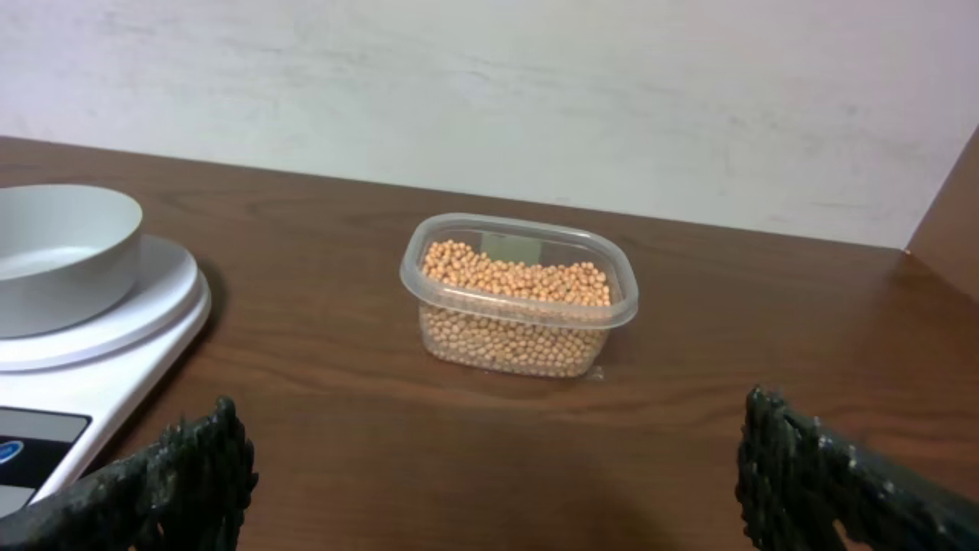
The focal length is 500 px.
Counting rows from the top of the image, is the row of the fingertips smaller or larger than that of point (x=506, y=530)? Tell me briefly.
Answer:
The row number is smaller for the fingertips.
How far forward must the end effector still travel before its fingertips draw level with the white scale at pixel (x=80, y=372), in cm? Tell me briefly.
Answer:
Estimated 15.5 centimetres.
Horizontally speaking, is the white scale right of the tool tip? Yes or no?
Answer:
No
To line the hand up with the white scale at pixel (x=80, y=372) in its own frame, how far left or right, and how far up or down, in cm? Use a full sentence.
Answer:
Move the gripper 22.9 centimetres to the left and 9.5 centimetres down.
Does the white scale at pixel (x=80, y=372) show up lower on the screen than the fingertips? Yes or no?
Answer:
No.
